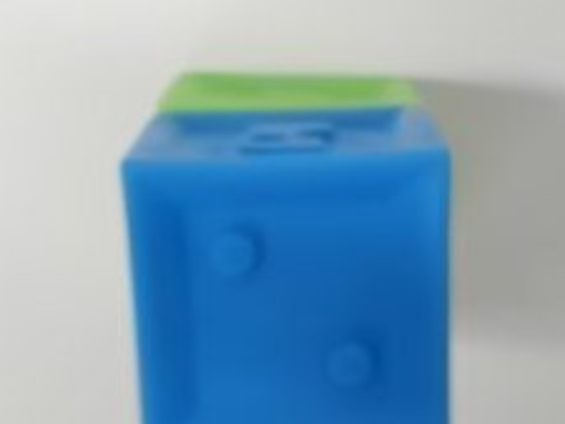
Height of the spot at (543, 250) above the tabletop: 0.0 inches
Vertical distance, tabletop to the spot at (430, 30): 0.0 inches
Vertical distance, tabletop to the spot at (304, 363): 4.0 inches
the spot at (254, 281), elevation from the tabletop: 4.0 inches
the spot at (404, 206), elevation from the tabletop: 4.0 inches
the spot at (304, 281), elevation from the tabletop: 4.0 inches
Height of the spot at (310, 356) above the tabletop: 4.0 inches
